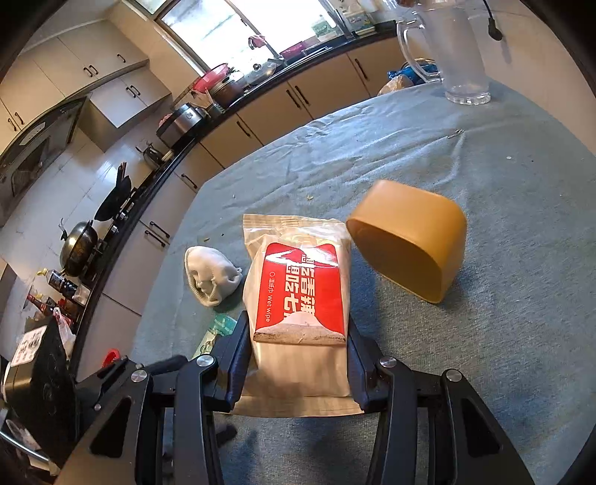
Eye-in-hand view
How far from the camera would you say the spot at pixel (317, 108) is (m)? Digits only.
1.103
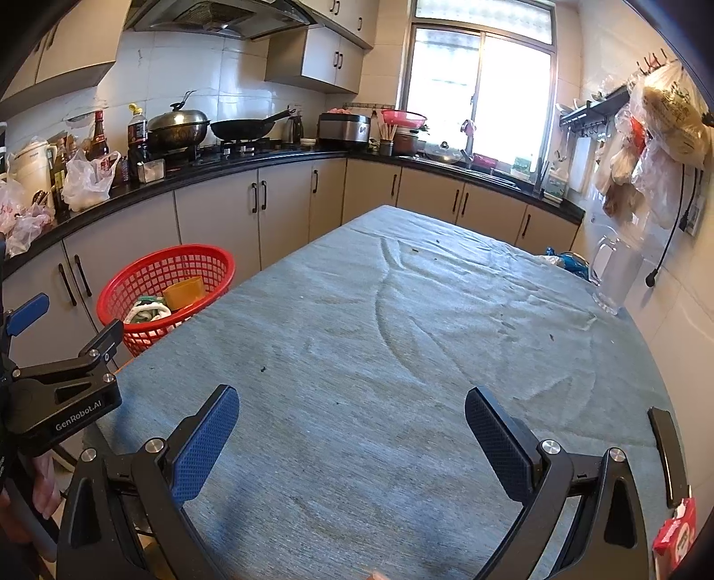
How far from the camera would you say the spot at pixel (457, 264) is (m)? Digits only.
0.432
